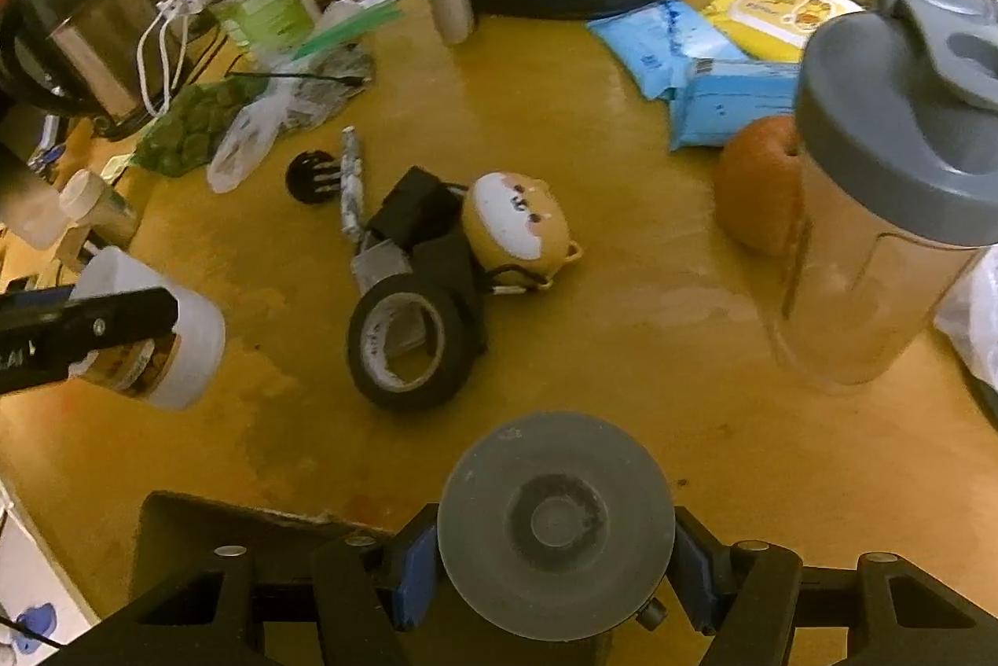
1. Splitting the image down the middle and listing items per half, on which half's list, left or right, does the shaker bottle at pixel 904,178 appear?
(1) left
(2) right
(2)
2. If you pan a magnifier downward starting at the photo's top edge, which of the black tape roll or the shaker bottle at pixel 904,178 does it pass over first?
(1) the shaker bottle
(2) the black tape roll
(1)
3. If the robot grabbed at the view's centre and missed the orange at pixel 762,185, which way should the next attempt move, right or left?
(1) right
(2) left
(1)
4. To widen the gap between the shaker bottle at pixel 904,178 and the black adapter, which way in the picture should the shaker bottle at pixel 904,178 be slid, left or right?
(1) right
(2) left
(1)
